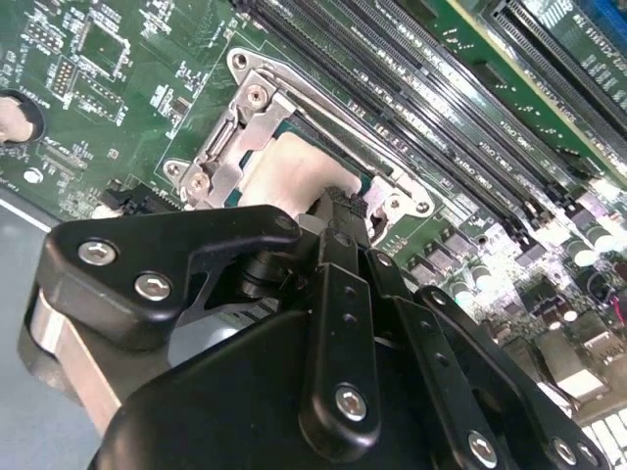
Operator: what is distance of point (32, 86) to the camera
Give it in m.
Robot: 0.158 meters
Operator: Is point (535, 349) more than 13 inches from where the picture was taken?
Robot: No
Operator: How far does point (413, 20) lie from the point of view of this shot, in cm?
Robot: 12.9 centimeters
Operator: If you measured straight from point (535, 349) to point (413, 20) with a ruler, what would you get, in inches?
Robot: 6.4 inches
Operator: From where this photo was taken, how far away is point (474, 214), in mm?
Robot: 166 millimeters
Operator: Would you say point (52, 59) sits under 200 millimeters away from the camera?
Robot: Yes
